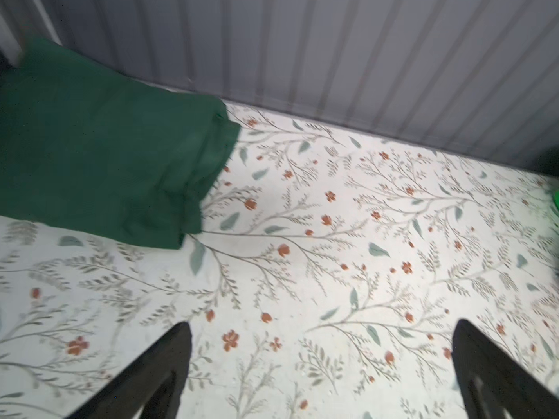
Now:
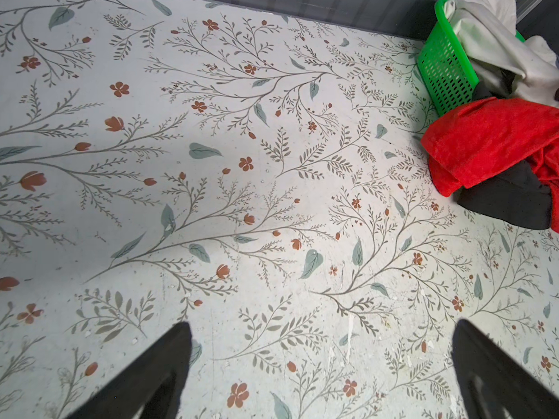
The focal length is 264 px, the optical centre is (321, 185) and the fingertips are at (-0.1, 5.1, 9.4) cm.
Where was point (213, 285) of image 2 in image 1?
[382, 367]
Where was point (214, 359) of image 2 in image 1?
out of view
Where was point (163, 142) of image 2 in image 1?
[353, 238]
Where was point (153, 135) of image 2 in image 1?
[347, 232]
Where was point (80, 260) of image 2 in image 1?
[303, 314]
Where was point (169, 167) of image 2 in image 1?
[356, 258]
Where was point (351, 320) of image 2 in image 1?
out of view
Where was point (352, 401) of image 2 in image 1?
out of view
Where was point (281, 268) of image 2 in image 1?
[435, 372]
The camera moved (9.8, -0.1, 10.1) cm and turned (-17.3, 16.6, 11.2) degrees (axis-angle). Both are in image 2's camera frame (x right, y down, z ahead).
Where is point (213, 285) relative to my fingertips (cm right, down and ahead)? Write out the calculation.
Same point in image 1: (382, 367)
Lens distortion: small
With the camera's turn undone = (382, 367) rotated by (17.3, -16.6, -11.2) degrees = (323, 258)
Parallax in x = 323 - 213 = 110 px
Pixels from centre = 323 - 321 = 2 px
Depth = (focal length * move right - pixels from centre * move ahead) / parallax = (264 * 9.8 - 2 * 10.1) / 110 = (2587.2 - 20.2) / 110 = 2567 / 110 = 23.3 cm
Right of the camera ≈ -9.5 cm
Down from the camera ≈ 8.2 cm
Offset = (right, down, depth) - fingertips = (-9.5, 8.2, 23.3) - (-0.1, 5.1, 9.4) = (-9.4, 3.1, 13.9) cm
Would closing now pinch that exact spot? no
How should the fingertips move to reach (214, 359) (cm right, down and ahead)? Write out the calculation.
Same point in image 1: out of view, so can't triangulate
Estimated depth ≈ 21.7 cm
Right of the camera ≈ -8.8 cm
Down from the camera ≈ 13.4 cm
Offset = (right, down, depth) - fingertips = (-8.8, 13.4, 21.7) - (-0.1, 5.1, 9.4) = (-8.7, 8.3, 12.3) cm
Would closing now pinch that exact spot? no
